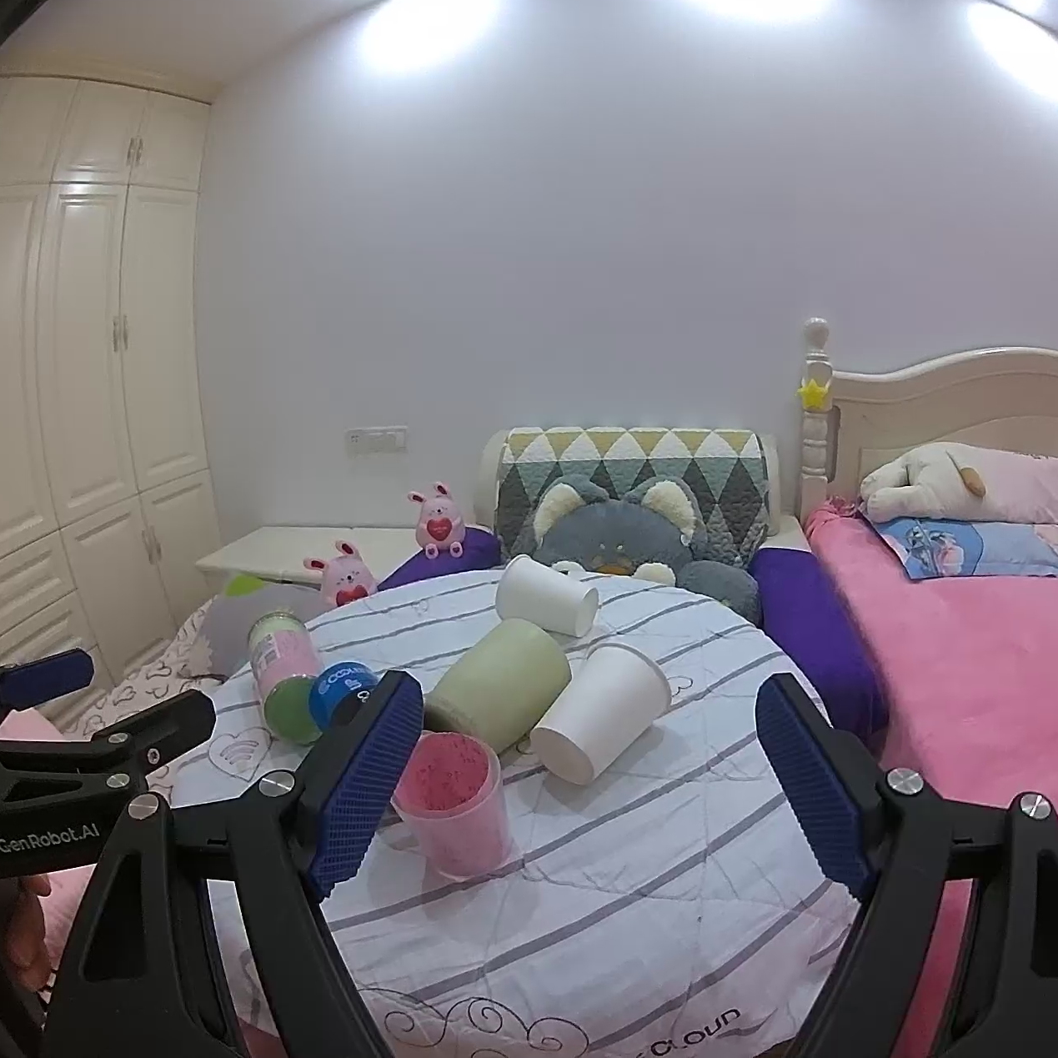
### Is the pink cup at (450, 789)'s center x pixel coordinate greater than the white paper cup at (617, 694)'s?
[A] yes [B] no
[B] no

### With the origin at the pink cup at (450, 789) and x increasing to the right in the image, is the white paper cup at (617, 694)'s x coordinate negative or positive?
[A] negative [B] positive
[B] positive

